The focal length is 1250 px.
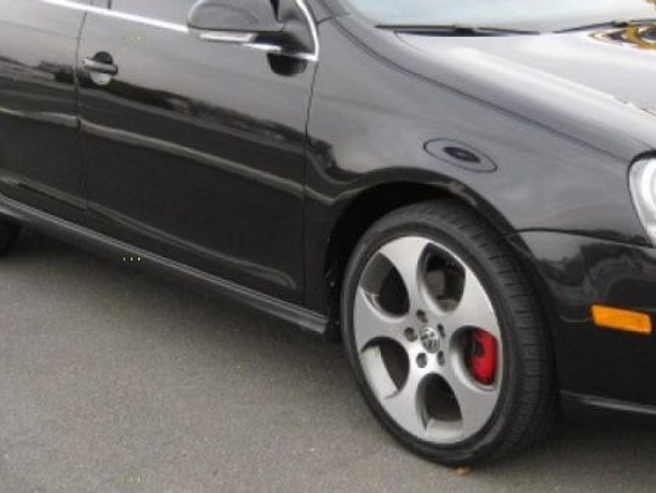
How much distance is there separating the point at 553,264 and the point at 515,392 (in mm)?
363

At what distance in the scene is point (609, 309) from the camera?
9.85 ft

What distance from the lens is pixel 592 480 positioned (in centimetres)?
336

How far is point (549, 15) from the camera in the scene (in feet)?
12.9

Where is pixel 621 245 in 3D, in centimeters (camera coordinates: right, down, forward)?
(71, 0, 297)

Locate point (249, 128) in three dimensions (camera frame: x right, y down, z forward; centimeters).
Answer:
(-24, -36, 379)

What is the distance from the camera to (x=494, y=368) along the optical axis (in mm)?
3282

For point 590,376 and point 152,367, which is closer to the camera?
point 590,376

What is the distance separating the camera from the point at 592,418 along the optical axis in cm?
315

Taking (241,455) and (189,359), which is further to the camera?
(189,359)

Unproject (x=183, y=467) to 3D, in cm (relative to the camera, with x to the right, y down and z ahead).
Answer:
(-41, 62, 361)

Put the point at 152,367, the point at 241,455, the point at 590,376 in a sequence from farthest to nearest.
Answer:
the point at 152,367 > the point at 241,455 > the point at 590,376

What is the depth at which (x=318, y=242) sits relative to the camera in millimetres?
3644

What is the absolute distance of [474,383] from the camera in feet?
10.9

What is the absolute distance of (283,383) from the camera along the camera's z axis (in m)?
4.14

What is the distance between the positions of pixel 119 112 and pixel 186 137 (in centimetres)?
39

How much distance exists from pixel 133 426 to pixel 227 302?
0.52m

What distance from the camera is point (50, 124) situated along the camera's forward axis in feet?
15.3

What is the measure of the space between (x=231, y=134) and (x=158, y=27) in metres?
0.58

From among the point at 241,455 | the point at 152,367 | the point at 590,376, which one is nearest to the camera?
the point at 590,376

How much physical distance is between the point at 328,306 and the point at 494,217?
29.7 inches

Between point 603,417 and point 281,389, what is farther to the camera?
point 281,389

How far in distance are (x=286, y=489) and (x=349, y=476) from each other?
178 mm
